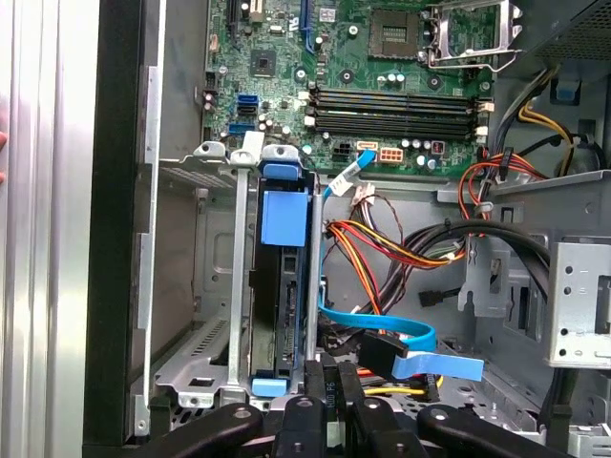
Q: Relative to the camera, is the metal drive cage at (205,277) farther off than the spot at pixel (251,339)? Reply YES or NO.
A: YES
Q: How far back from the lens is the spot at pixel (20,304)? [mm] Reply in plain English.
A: The spot at pixel (20,304) sits 343 mm from the camera.
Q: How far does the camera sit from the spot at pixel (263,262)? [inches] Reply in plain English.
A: The depth of the spot at pixel (263,262) is 7.4 in.
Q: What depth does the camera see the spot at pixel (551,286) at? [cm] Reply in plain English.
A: The spot at pixel (551,286) lies at roughly 18.3 cm from the camera.
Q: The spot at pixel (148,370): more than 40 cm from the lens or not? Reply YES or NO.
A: NO
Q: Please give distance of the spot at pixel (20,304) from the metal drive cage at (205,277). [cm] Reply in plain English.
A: The spot at pixel (20,304) and the metal drive cage at (205,277) are 17.5 cm apart.
